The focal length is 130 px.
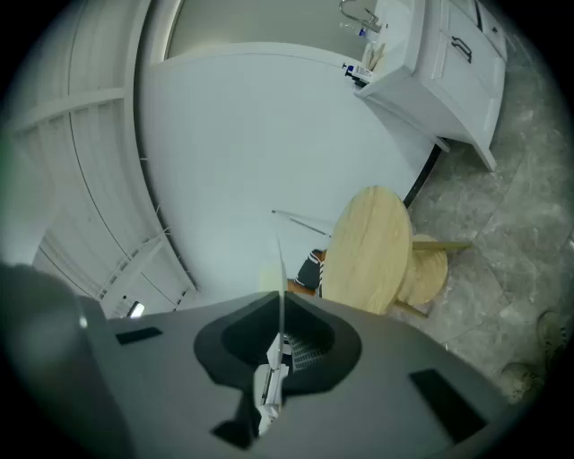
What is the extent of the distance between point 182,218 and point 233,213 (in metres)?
0.81

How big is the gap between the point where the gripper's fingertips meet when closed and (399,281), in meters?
0.32

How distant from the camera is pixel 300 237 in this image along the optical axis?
134.7 cm

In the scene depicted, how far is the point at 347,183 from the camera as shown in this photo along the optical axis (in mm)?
942

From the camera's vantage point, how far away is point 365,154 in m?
0.79

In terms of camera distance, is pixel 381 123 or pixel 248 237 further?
pixel 248 237

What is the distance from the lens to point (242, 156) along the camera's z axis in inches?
36.97

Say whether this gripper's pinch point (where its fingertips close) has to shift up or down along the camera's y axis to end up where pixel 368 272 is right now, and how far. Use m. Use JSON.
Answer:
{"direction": "down", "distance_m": 0.094}

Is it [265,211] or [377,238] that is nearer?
[377,238]

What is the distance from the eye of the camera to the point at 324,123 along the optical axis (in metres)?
0.72

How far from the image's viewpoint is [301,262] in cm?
158.9

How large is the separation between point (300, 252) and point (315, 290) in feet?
2.05

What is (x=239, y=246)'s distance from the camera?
1.60 meters

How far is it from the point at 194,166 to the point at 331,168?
1.17 meters

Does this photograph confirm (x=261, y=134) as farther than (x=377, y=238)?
Yes

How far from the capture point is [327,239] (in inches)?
51.73

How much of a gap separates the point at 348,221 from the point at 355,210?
76mm

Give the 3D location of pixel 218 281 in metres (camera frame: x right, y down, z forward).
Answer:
(-1.312, 1.061, 2.389)

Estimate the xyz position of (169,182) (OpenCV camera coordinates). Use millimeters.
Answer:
(-1270, -484, 1171)

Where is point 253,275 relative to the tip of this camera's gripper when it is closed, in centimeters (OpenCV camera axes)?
(-48.5, 69.4, 186.6)

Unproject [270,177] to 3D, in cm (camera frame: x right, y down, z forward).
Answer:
(-11.9, -38.2, 102.0)

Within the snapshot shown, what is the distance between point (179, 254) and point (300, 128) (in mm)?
2643

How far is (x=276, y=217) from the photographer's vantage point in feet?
4.07

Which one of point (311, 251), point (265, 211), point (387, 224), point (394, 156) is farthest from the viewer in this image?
point (311, 251)

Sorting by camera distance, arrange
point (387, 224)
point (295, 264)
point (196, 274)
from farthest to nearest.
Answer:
point (196, 274)
point (295, 264)
point (387, 224)

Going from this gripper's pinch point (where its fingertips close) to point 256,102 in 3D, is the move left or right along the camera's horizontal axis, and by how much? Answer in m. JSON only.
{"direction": "left", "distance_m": 0.187}

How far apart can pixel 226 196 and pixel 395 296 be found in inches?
51.87
